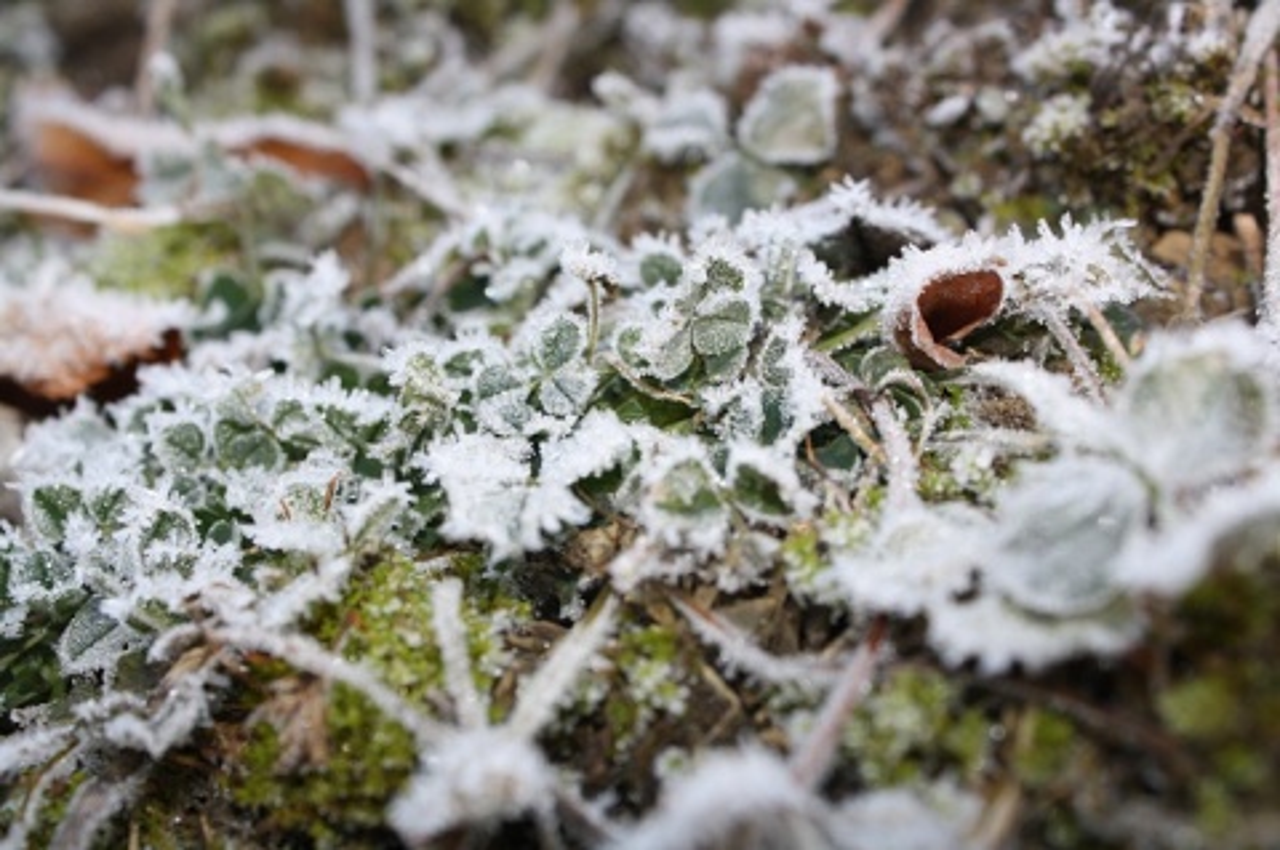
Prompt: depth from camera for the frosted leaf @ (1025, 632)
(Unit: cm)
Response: It's roughly 14.7 cm from the lens.

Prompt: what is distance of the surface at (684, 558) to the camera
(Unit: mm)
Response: Somewhere near 165 mm.

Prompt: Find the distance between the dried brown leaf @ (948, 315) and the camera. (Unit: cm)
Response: Approximately 17.9 cm.

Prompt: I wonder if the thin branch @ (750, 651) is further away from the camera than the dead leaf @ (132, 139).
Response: no

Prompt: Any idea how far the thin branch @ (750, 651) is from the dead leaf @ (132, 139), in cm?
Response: ~13.5 cm

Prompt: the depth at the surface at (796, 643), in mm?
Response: Roughly 163 mm.

